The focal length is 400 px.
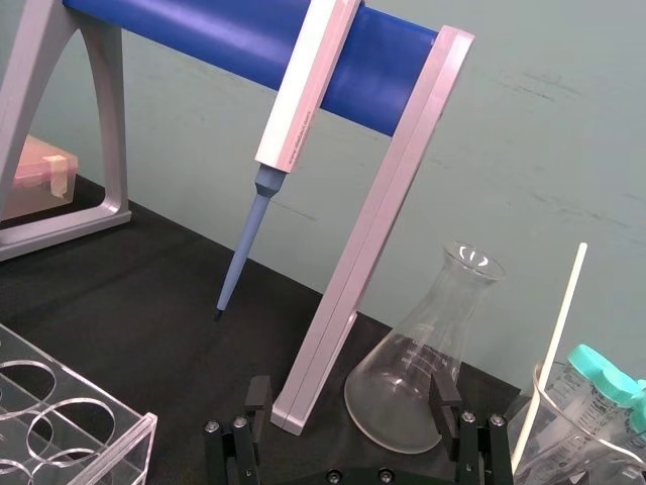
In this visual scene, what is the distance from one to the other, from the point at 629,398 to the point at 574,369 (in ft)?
0.124

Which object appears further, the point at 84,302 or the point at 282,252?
the point at 282,252

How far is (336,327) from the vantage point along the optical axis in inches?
10.25

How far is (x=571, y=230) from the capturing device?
0.578 meters

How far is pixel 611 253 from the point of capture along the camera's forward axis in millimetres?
570

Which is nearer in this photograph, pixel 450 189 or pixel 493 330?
pixel 450 189

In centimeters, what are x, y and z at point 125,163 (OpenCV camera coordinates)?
(-21.0, -8.9, 41.2)

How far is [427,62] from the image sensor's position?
0.762ft

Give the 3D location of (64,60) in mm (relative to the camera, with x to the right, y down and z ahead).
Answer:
(-529, -380, 793)

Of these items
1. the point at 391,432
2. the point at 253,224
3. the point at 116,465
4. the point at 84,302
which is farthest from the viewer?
the point at 84,302

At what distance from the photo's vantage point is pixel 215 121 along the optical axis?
727 mm

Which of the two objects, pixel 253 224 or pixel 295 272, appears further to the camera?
pixel 295 272

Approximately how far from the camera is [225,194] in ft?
2.533

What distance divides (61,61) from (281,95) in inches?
32.27

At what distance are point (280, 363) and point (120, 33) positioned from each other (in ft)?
1.022

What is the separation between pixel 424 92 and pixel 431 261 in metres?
0.456

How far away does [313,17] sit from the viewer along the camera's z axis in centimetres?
21.7

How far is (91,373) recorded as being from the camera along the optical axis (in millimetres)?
270

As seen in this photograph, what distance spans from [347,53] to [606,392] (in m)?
0.262

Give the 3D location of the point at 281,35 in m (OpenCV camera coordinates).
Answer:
(-0.029, -0.137, 0.254)

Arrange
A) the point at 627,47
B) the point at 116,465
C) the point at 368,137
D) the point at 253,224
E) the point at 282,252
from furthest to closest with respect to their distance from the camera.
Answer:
the point at 282,252 > the point at 368,137 > the point at 627,47 > the point at 253,224 > the point at 116,465

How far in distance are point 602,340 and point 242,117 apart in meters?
0.695

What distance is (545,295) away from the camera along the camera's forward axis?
2.026ft
